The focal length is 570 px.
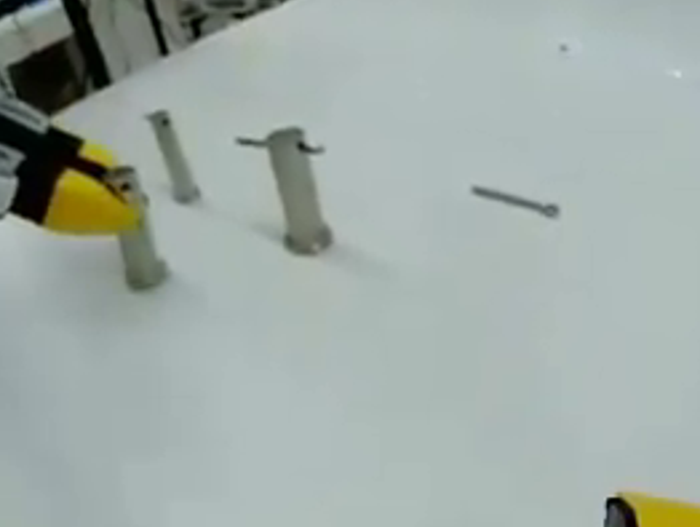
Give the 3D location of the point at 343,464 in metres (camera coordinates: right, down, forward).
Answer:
(-0.001, 0.073, 0.199)

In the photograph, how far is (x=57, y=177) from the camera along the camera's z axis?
240 mm

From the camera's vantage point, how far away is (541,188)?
31.9cm

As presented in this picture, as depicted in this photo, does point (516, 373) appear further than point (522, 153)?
No

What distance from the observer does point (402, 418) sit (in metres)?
0.211

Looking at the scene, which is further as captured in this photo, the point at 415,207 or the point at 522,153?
the point at 522,153

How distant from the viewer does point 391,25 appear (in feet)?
2.047

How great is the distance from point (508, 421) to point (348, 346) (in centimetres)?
7.8

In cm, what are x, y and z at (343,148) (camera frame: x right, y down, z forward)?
(-0.4, -8.1, 39.4)

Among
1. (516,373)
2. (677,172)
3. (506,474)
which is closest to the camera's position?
(506,474)

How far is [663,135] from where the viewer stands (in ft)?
1.141

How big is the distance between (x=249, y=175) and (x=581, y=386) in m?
0.261

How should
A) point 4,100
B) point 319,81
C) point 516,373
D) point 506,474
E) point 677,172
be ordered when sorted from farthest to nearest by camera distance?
point 319,81 → point 677,172 → point 4,100 → point 516,373 → point 506,474

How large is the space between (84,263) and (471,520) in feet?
0.897

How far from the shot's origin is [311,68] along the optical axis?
543mm

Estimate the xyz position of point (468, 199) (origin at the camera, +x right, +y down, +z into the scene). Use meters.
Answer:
(0.069, -0.036, 0.320)

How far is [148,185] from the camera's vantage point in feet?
1.305

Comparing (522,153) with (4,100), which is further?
(522,153)

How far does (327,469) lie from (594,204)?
20.7 cm

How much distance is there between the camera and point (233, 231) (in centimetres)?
33.2

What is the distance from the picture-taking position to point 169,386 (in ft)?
0.786

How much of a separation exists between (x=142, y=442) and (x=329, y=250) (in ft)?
0.461

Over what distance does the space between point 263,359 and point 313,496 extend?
0.074 m
